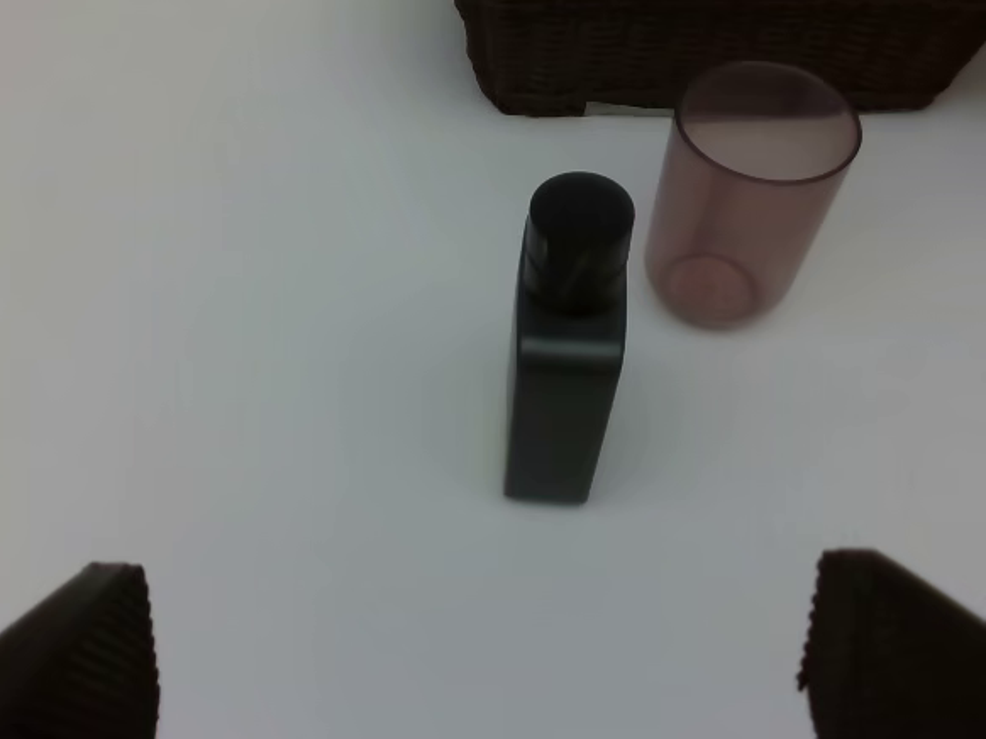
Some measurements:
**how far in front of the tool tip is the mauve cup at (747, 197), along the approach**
25.3 cm.

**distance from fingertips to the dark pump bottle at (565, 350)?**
19.4 cm.

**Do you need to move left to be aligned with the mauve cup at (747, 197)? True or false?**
False.

